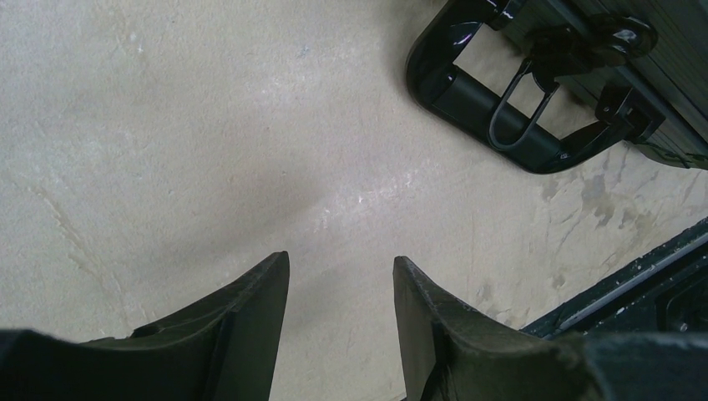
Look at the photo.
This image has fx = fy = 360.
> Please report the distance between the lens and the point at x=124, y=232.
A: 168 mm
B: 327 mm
A
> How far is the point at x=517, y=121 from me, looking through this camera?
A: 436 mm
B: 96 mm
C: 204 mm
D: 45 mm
C
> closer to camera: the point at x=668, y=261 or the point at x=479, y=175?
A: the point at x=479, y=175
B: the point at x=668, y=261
A
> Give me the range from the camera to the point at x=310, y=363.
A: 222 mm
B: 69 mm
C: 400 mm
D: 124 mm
A
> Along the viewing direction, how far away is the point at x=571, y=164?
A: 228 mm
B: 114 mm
A
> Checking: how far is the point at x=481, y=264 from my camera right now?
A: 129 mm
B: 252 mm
B
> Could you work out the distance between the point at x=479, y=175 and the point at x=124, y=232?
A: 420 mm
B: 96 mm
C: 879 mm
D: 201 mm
D
